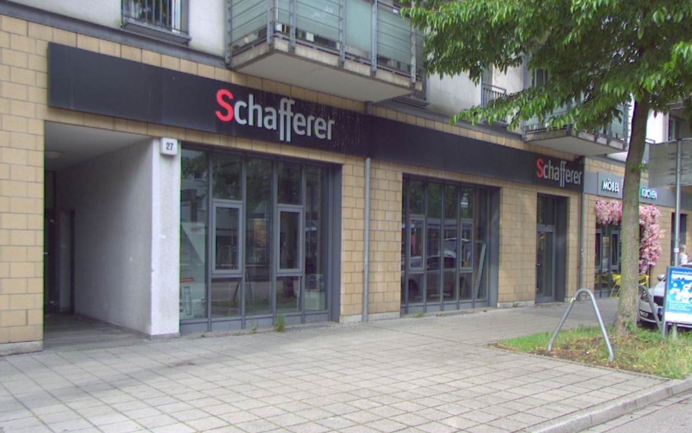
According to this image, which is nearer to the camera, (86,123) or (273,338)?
(86,123)

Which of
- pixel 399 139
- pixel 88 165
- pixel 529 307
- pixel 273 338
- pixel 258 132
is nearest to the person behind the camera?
pixel 273 338

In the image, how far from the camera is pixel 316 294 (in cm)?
1350

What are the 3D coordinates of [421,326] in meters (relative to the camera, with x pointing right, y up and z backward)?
(1.40, -1.97, -10.68)

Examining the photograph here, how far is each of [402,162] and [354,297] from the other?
2.94m

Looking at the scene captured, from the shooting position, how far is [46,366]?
662 cm

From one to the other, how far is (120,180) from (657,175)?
9.21m

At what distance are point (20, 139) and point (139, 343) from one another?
306 cm

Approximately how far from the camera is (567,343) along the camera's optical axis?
9.03m

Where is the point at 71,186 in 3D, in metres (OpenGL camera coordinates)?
(-5.60, 0.57, -11.79)

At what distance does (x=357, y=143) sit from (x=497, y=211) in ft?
17.4

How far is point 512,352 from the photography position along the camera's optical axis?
27.1 feet

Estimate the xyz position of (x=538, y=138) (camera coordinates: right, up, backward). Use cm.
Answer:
(496, 191, -1521)

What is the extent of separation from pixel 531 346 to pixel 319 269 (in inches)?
177

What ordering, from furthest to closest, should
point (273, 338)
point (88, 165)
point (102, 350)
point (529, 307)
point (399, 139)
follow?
point (529, 307) > point (399, 139) > point (88, 165) > point (273, 338) > point (102, 350)

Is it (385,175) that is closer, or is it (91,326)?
(91,326)

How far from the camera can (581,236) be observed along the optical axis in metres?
17.2

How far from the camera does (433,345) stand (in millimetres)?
8730

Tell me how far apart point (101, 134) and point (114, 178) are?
138cm

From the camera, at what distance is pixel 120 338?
8613mm

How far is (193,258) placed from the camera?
1076 cm

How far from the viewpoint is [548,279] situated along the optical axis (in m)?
18.2
